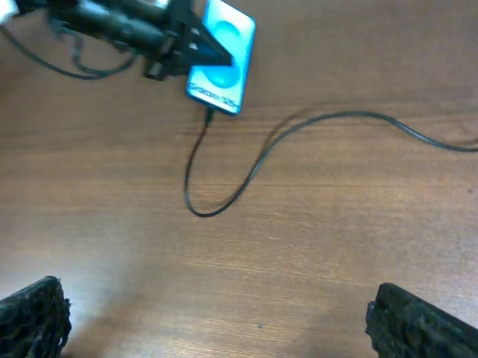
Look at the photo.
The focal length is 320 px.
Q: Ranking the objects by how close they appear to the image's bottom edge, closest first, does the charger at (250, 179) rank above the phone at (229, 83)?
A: yes
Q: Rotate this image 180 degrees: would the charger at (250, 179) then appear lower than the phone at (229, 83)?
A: no
